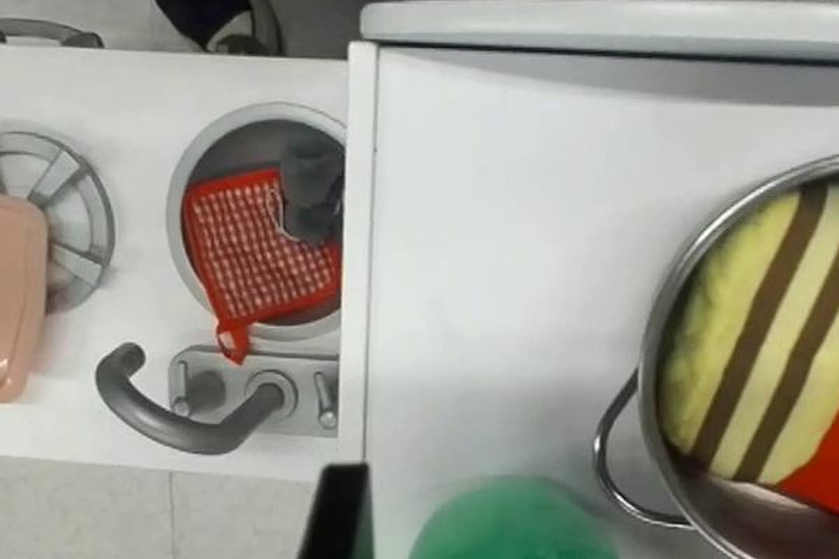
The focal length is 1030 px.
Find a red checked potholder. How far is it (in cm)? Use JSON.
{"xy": [268, 275], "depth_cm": 74.5}
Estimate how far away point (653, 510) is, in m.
0.337
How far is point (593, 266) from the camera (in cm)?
33.8
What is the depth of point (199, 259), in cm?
72.9
